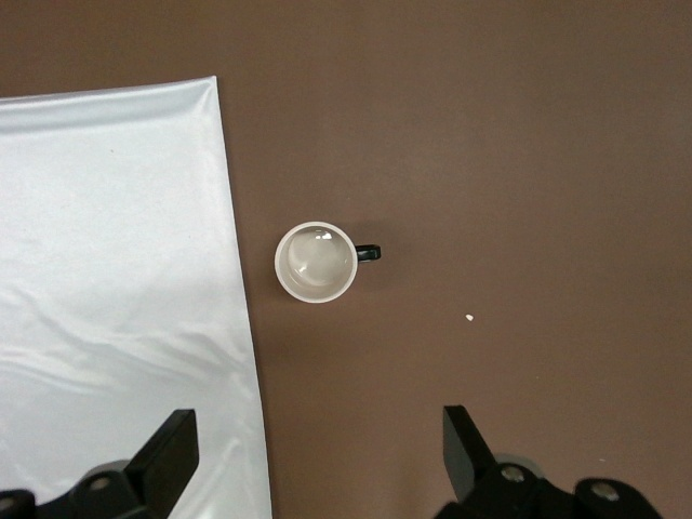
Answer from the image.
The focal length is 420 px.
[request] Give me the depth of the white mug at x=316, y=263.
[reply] roughly 56.7 cm
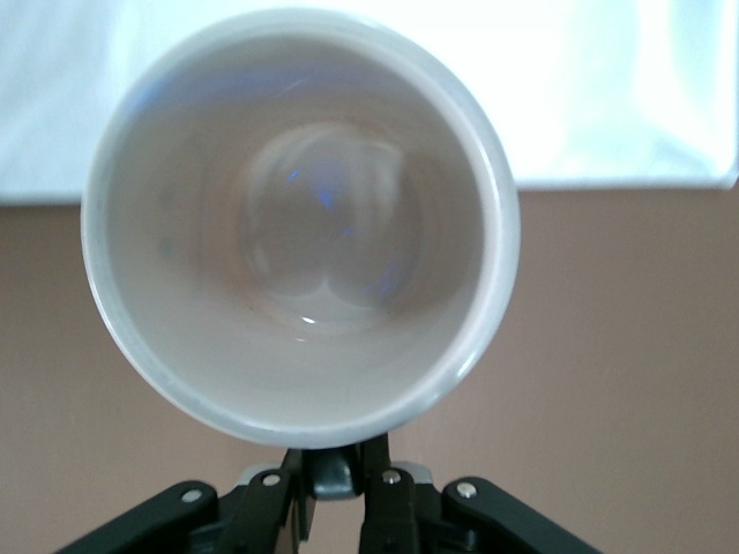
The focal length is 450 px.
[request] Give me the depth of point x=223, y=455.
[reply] roughly 24.6 cm
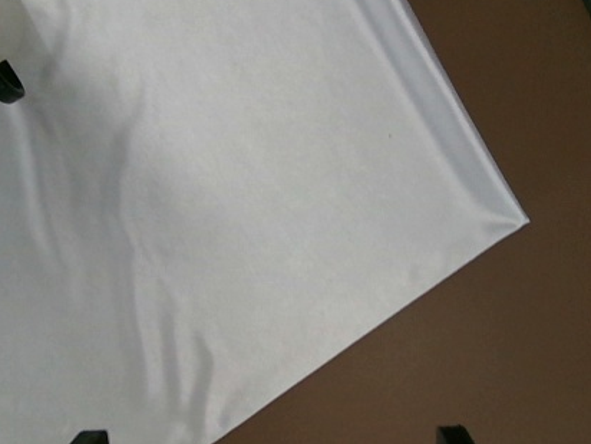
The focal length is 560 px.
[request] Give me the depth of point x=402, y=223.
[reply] roughly 54.0 cm
